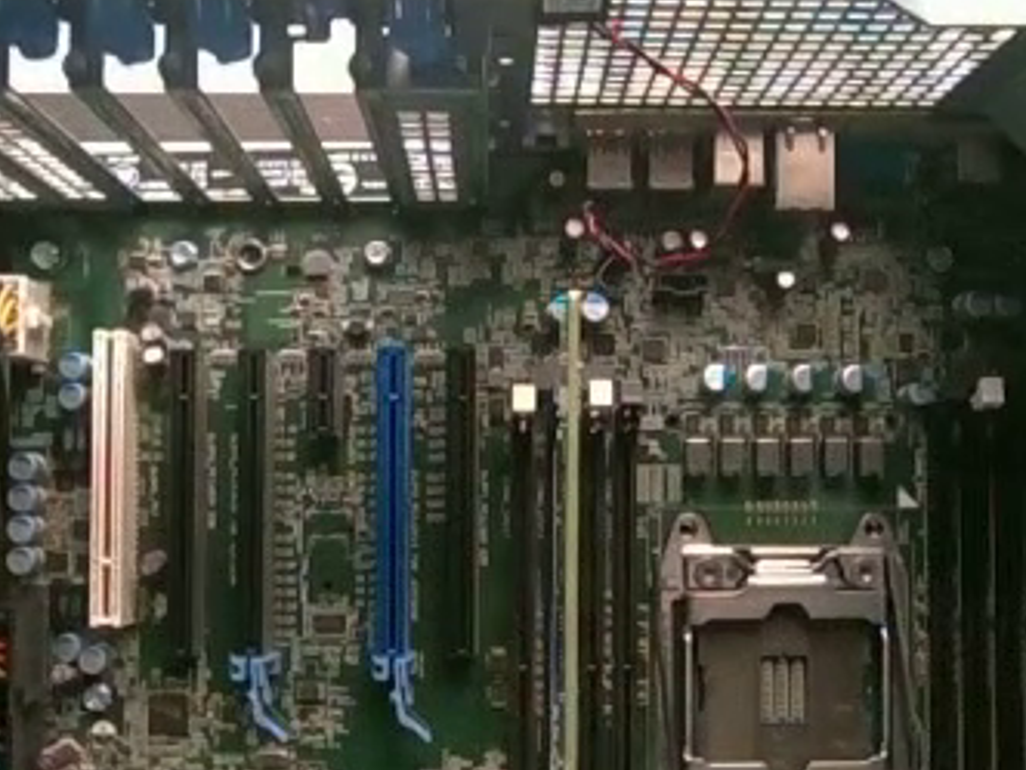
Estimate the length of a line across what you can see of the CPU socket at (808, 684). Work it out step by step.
True size ≈ 7.3 cm
Edges: (662, 684), (907, 684)
Size in the image = 907 - 662 = 245 px
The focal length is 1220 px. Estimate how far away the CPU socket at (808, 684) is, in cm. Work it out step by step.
Distance = focal length * true size / size in the image = 1220 * 7.3 / 245 = 36.4 cm
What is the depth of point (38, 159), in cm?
31.5
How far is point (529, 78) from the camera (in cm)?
31.3
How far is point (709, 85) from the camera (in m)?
0.316
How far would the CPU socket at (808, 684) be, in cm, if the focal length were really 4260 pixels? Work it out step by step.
Distance = focal length * true size / size in the image = 4260 * 7.3 / 245 = 126.9 cm
